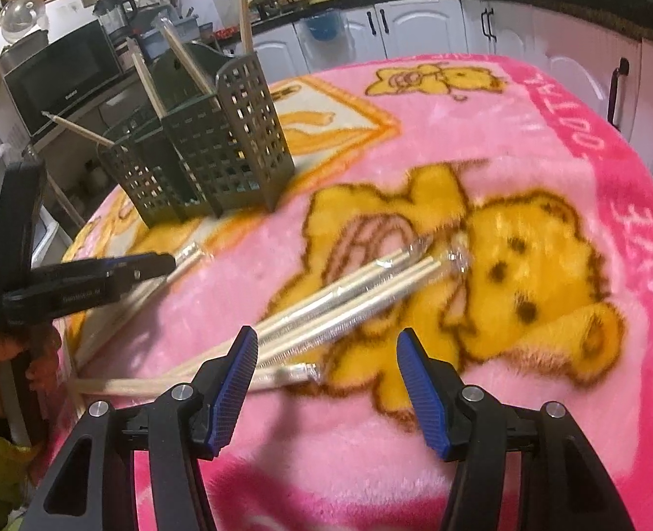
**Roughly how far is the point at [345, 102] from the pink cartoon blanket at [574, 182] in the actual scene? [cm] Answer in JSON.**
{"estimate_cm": 30.8}

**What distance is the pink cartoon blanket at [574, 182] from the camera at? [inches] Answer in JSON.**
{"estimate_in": 6.2}

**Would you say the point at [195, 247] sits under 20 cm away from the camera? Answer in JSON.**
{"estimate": false}

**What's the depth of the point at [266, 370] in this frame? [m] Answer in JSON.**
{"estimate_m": 0.143}

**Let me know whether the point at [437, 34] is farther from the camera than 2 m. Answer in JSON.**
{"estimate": false}

